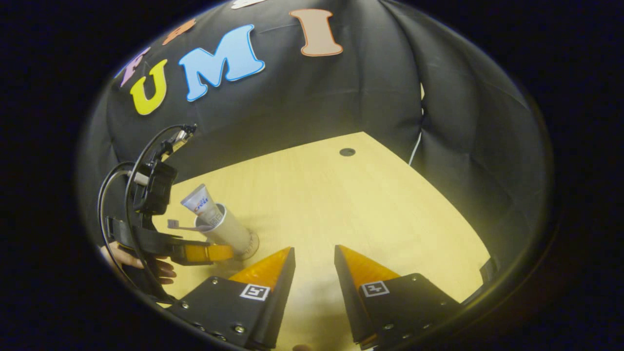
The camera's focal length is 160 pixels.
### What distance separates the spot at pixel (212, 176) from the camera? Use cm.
55.9 cm

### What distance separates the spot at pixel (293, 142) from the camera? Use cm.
59.4 cm

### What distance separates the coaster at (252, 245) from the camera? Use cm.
28.0 cm

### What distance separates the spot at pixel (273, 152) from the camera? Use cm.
61.1 cm

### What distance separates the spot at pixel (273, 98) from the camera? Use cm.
46.8 cm

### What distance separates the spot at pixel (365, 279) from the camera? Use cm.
8.1 cm

